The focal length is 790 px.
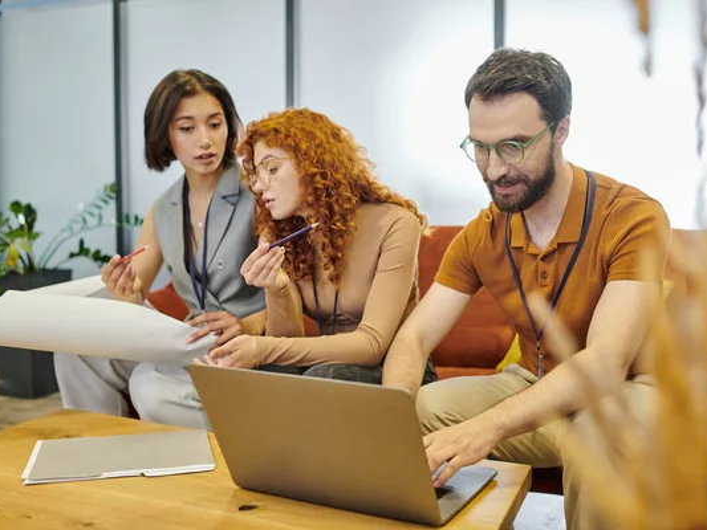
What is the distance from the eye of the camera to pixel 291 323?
6.66ft

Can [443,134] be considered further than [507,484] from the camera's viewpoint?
Yes

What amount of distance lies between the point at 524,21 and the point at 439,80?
44 centimetres

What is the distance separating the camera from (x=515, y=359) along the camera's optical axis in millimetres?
2236

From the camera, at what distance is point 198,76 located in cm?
230

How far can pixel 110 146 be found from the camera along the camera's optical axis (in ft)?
14.0

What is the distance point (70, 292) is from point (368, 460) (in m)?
1.44

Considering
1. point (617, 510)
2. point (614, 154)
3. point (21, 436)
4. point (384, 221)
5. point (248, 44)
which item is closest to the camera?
point (617, 510)

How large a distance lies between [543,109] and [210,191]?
1.11 metres

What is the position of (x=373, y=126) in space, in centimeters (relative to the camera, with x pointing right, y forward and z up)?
(9, 365, 64)

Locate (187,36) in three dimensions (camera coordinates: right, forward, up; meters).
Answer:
(-0.84, 4.02, 1.16)

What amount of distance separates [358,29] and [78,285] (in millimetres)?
1931

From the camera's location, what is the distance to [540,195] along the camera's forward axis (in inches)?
66.2

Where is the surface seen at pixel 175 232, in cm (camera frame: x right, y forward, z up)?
(-52, 235, 10)

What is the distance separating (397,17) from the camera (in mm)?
3563

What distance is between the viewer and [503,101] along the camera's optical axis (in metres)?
1.64

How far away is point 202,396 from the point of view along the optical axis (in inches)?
48.1

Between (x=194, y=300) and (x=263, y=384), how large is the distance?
4.18ft

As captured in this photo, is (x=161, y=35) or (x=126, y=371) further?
(x=161, y=35)

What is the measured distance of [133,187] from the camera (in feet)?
13.9

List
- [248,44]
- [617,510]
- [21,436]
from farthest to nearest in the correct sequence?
[248,44] > [21,436] > [617,510]

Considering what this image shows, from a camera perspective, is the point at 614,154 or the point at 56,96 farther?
the point at 56,96

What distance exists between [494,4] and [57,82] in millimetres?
2443
